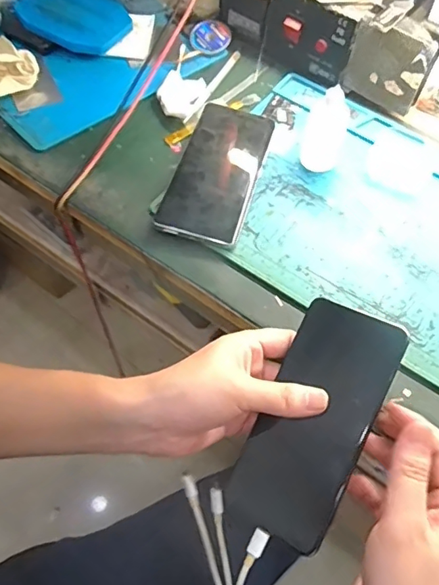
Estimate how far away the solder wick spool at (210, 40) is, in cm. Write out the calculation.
Edge pixels: (188, 37), (231, 37)
Real size across the line of sight ≈ 4.9 cm
Size in the image = 231 - 188 = 43 px
Focal length ≈ 500 px
Depth = focal length * real size / size in the image = 500 * 4.9 / 43 = 57.0 cm
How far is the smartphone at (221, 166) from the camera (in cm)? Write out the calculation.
Edge pixels: (235, 110), (191, 238)
Real size across the line of sight ≈ 12.8 cm
Size in the image = sqrt((235 - 191)^2 + (238 - 110)^2) = 135 px
Depth = focal length * real size / size in the image = 500 * 12.8 / 135 = 47.4 cm
